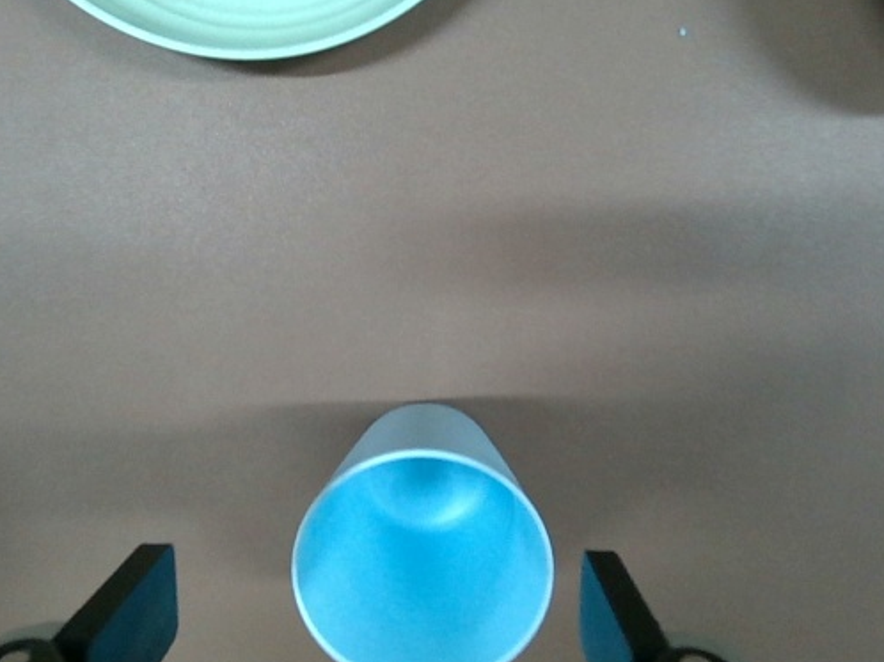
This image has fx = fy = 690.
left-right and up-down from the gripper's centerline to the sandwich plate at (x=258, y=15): Left: 0.049 meters, then up: 0.167 meters.
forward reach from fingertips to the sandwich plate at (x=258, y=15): 0.097 meters.
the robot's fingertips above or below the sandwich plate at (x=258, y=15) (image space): Below.
